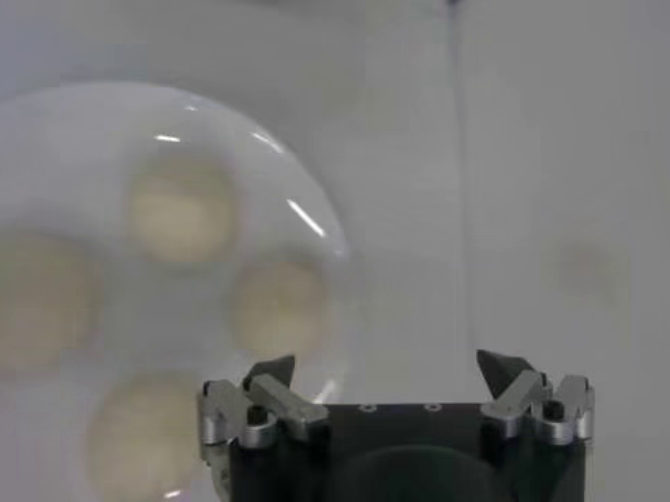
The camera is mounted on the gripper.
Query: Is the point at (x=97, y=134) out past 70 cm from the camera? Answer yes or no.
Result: no
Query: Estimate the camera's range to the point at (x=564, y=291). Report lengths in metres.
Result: 0.424 m
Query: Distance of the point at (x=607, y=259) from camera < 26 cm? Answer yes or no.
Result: no
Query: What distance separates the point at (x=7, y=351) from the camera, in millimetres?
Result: 287 mm
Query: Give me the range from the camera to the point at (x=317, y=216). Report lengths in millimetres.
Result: 401 mm
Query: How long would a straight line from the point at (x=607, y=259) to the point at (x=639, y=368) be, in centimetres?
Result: 9.9 cm
